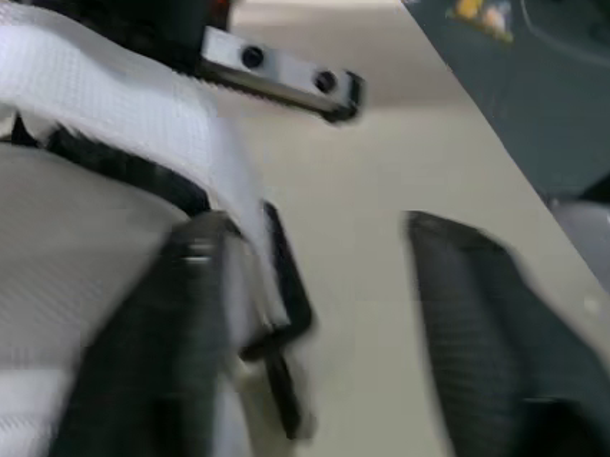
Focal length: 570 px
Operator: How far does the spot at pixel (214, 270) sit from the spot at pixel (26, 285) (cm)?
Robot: About 3.4 centimetres.
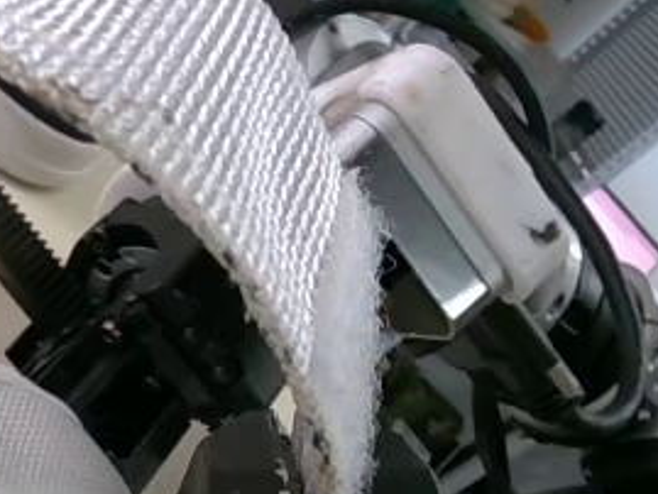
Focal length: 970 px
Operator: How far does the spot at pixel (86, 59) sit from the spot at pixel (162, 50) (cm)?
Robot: About 0.7 centimetres.
